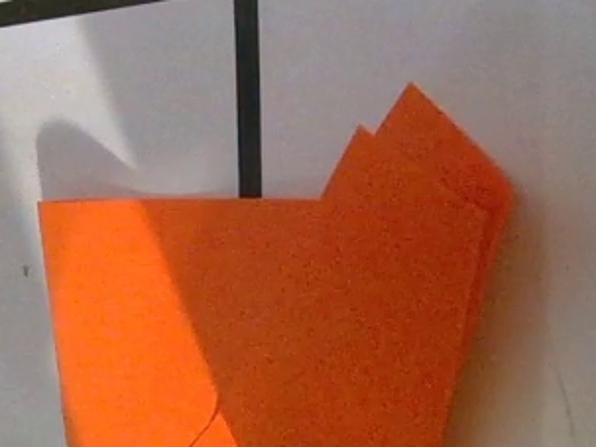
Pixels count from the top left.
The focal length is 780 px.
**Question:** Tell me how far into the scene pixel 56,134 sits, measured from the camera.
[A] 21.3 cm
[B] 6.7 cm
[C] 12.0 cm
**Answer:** [C]

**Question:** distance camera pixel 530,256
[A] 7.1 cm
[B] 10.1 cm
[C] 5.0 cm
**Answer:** [A]

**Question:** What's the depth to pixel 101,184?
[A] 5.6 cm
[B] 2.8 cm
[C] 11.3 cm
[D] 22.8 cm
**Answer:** [C]

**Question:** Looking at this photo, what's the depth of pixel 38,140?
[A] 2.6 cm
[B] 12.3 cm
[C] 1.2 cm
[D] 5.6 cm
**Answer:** [B]

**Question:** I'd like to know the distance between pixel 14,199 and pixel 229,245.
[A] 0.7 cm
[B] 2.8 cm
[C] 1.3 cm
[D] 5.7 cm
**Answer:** [D]

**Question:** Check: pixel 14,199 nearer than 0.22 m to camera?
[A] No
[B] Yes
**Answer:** [B]

